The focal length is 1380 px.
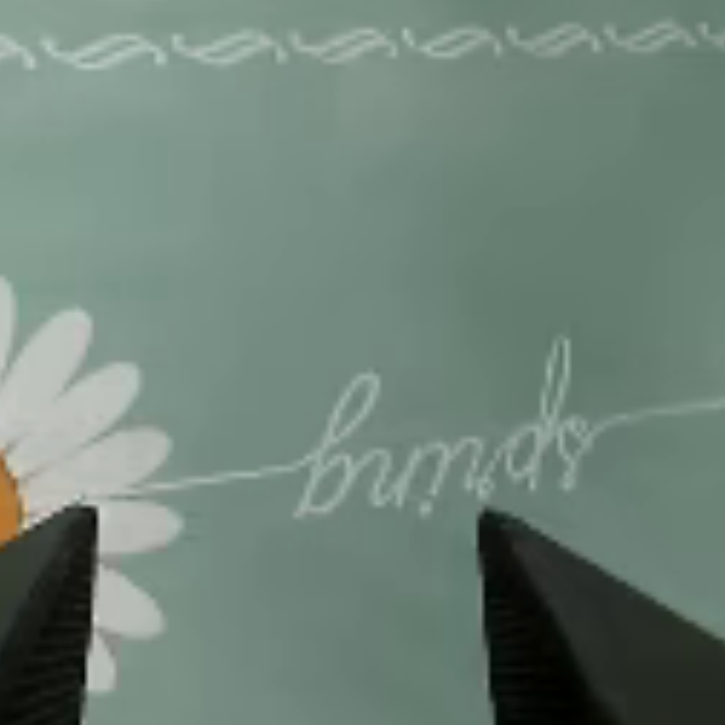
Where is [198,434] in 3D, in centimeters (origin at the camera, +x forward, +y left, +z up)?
(36.4, 4.3, -1.9)

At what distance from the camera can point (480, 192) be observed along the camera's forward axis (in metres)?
0.40

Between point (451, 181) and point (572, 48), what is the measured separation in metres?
0.06

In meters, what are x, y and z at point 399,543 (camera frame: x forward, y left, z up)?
(0.387, -0.010, -0.051)

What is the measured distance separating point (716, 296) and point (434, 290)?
10.0 cm

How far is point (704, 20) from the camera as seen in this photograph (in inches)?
17.23

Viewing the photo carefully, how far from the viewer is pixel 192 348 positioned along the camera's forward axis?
36.5 cm

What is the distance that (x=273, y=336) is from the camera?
1.229ft

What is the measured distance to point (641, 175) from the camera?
1.401ft

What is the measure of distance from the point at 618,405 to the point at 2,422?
18.4cm

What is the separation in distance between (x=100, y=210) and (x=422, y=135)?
0.10m

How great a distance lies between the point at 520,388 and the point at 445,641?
0.08 metres

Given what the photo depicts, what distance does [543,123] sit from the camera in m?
0.41

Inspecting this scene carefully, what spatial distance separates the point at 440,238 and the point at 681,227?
0.09m

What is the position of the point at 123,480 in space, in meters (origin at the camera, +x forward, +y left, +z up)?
(0.355, 0.062, -0.030)

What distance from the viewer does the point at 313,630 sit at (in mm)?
375

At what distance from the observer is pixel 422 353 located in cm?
39.3

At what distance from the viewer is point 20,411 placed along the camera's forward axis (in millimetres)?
345
